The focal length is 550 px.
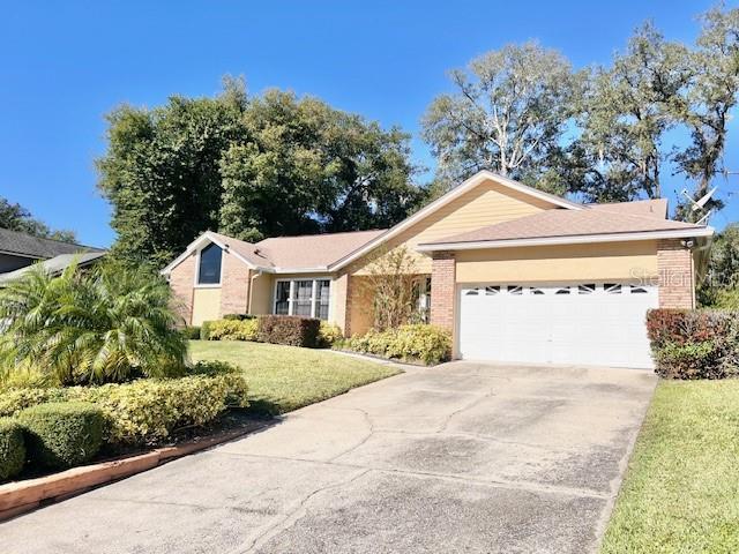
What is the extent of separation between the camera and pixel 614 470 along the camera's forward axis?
5.71 meters

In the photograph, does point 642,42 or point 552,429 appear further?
point 642,42

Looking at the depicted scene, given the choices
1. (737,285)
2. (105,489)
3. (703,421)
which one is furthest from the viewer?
(737,285)

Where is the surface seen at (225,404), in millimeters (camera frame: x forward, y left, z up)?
(8531, 2235, -1984)

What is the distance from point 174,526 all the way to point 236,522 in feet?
1.70

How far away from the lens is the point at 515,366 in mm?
14273

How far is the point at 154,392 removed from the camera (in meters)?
7.01

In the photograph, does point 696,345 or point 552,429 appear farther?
point 696,345

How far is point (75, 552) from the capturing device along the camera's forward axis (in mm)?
4270

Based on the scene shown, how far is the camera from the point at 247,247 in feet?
80.7

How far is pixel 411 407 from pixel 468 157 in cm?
3531

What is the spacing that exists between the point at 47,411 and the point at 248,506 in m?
2.64

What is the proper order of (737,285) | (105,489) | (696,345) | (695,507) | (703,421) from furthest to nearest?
(737,285), (696,345), (703,421), (105,489), (695,507)

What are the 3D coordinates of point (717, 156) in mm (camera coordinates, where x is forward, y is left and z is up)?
(33531, -21273, 7373)

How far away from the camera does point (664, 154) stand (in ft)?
115

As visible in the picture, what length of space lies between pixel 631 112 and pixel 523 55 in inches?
381

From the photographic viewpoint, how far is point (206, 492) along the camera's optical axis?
557cm

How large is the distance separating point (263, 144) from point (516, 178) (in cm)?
1844

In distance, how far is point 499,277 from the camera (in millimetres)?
15805

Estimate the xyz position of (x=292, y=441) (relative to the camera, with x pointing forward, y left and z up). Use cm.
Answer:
(741, 104, -222)

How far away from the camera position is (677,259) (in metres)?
13.5

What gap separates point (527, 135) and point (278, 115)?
1835 centimetres

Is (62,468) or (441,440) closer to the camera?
(62,468)
